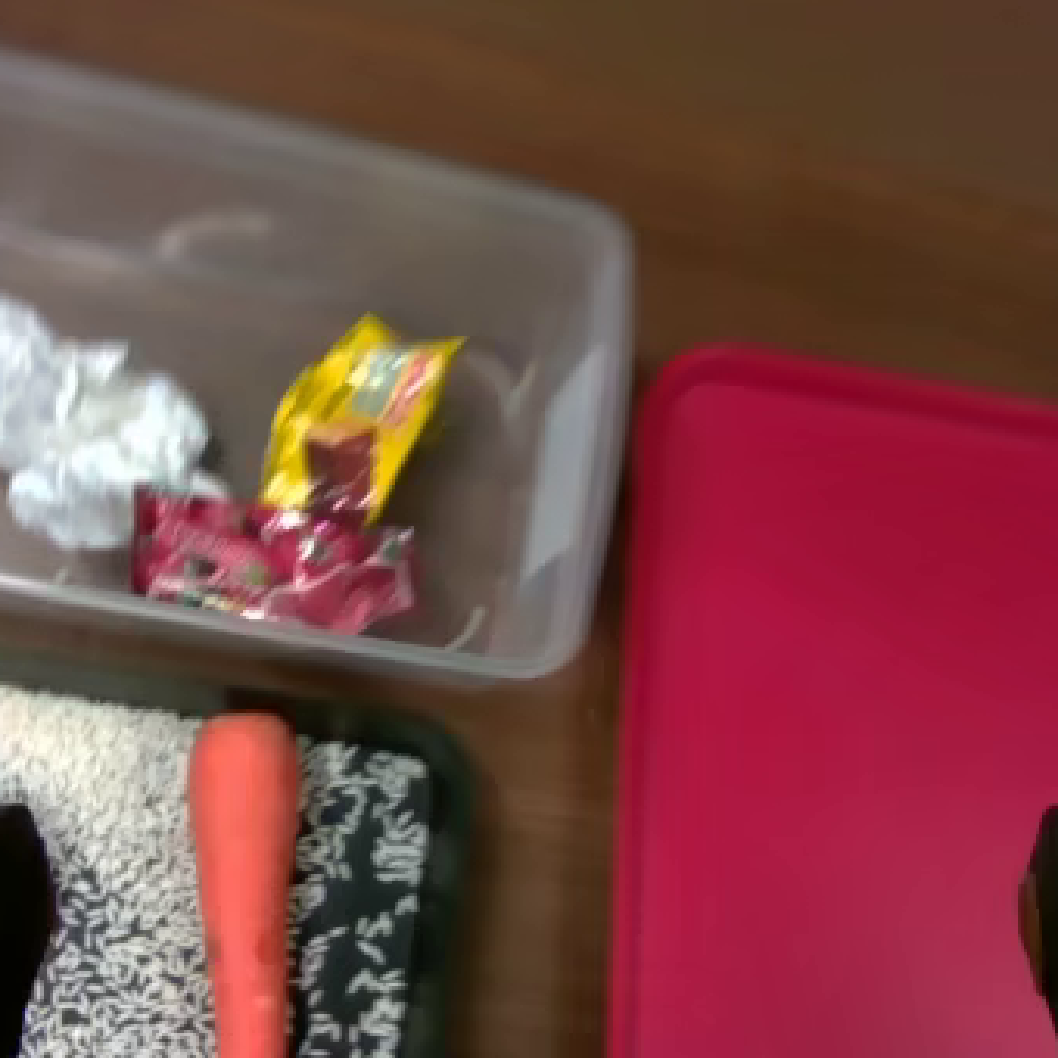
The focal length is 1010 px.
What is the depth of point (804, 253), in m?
0.527
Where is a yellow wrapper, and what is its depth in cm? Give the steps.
Pixel: (362, 399)
Edge pixels: (305, 511), (394, 333)
Size in pixels = sqrt((394 - 305)**2 + (511 - 333)**2) = 199 px
True size ~ 8.3 cm
Distance from the camera = focal length * true size / size in pixels = 1010 * 8.3 / 199 = 42.1 cm
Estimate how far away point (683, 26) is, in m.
0.493
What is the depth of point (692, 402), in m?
0.478
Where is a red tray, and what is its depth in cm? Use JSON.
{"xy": [928, 627], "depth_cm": 46.3}
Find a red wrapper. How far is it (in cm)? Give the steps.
Pixel: (256, 561)
Edge pixels: (134, 540), (413, 588)
Size in pixels = sqrt((413 - 134)**2 + (588 - 540)**2) = 283 px
True size ~ 10.5 cm
Distance from the camera = focal length * true size / size in pixels = 1010 * 10.5 / 283 = 37.5 cm
